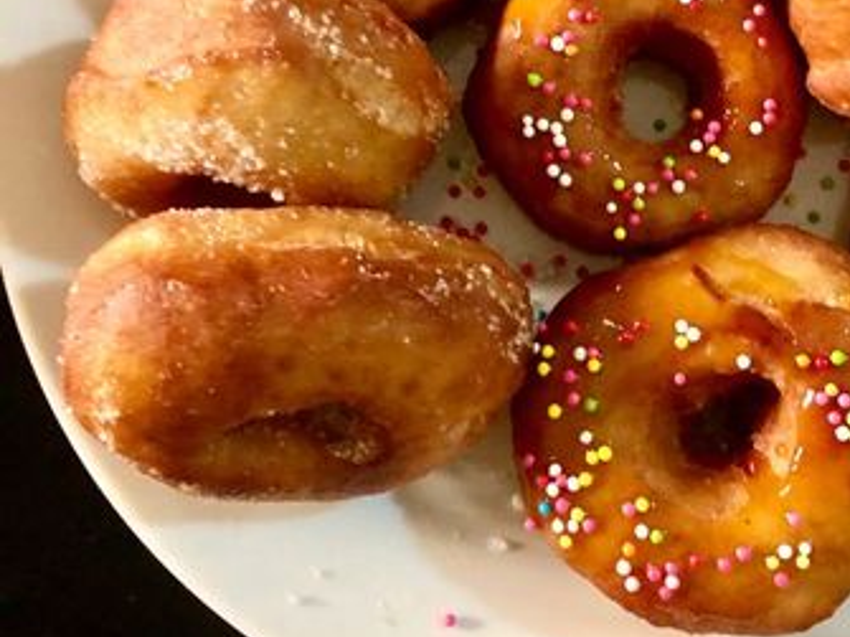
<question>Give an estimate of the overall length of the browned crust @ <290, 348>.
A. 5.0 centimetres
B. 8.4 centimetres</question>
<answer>B</answer>
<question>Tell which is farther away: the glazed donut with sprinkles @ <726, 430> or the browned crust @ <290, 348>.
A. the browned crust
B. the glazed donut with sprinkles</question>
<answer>B</answer>
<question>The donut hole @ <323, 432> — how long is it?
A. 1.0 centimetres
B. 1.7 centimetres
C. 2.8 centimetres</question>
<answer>C</answer>
